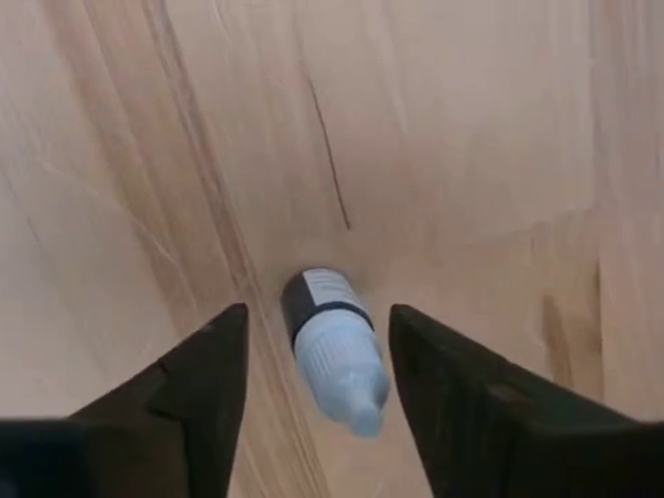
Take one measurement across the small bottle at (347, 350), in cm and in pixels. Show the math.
Real size ≈ 1.8 cm
Opposite edges: (299, 365), (377, 341)
Apparent size = √((377 - 299)² + (365 - 341)²) = 82 px
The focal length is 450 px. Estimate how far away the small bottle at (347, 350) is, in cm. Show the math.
Depth = focal length · real size / apparent size = 450 · 1.8 / 82 = 9.9 cm
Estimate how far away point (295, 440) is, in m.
0.13
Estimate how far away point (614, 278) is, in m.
0.13
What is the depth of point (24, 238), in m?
0.11
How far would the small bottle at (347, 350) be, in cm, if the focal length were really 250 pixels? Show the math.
Depth = focal length · real size / apparent size = 250 · 1.8 / 82 = 5.5 cm
